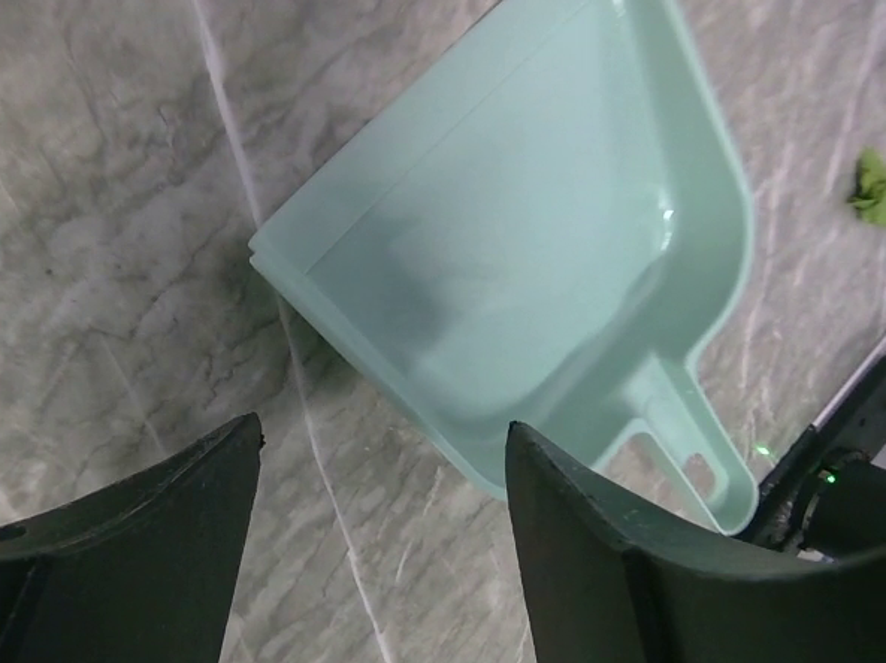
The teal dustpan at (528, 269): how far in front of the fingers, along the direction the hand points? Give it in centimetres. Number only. 6.7
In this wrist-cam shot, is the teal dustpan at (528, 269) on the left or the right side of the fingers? right
